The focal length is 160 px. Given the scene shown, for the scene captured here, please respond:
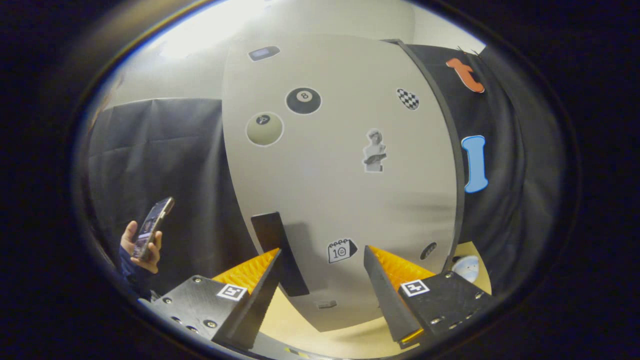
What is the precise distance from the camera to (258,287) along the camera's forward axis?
0.079 m

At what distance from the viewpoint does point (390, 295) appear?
0.070 meters

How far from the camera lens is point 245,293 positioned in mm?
65

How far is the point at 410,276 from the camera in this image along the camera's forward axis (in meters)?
0.084

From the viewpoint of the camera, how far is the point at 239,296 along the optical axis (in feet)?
0.194

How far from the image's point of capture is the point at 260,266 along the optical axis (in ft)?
0.359

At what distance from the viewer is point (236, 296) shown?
59 mm

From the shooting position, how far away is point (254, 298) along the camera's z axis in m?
0.067

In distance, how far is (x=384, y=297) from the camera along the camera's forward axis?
0.079 meters

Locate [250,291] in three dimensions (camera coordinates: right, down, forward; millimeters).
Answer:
(-44, 73, 72)
